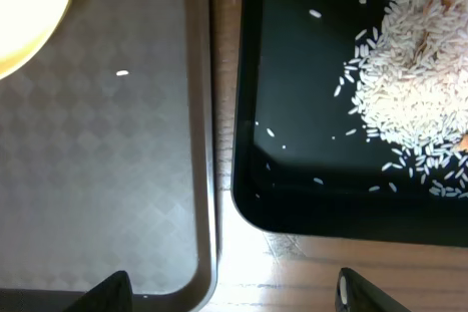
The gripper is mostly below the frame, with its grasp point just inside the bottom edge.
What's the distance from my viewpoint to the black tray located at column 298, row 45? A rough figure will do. 17 centimetres
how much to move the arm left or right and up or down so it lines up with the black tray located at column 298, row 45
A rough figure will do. 4 centimetres to the right, 6 centimetres up
